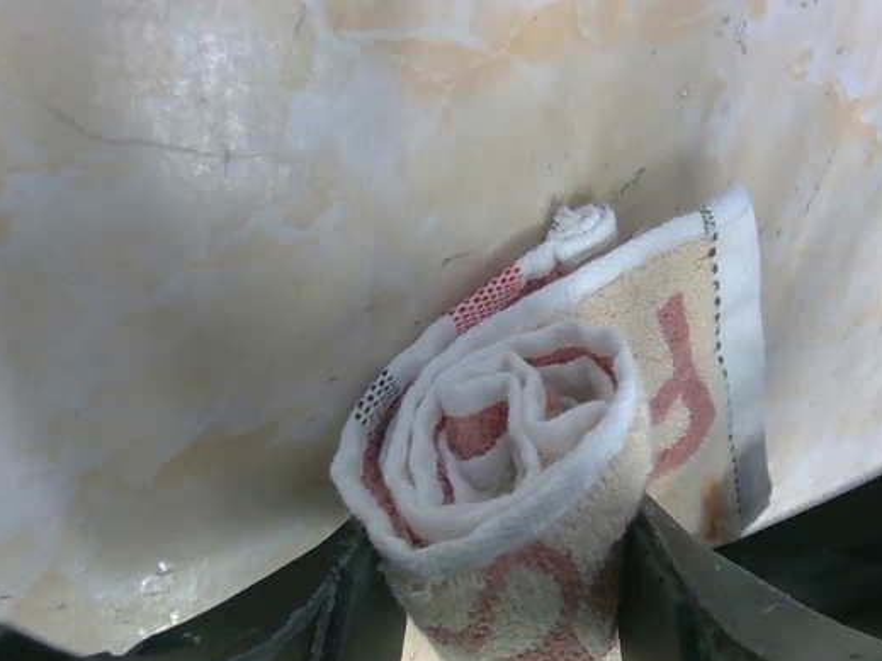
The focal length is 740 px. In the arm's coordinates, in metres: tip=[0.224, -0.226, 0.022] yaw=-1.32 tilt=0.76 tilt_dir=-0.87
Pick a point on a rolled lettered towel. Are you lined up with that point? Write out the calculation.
Rolled lettered towel: at (525, 476)
Going straight down, the gripper lands at: (458, 465)
Offset right in the picture ≈ -0.012 m, after correcting for the viewing angle (in raw pixels, the point is right of the landing spot)
Offset up in the picture ≈ 0.025 m
Picture right, in the arm's axes = (cos(yaw), sin(yaw)) = (cos(-1.32), sin(-1.32)) = (0.248, -0.969)
Picture up, in the arm's axes = (-sin(yaw), cos(yaw)) = (0.969, 0.248)
Move = offset right × picture right + offset up × picture up = -0.012 × (0.248, -0.969) + 0.025 × (0.969, 0.248) = (0.021, 0.018) m
Target = tip + move = (0.224, -0.226) + (0.021, 0.018) = (0.245, -0.208) m
Distance to move = √(0.021² + 0.018²) = 0.028 m
Lined up (within 0.02 m)? 0.028 ≥ 0.02, so no
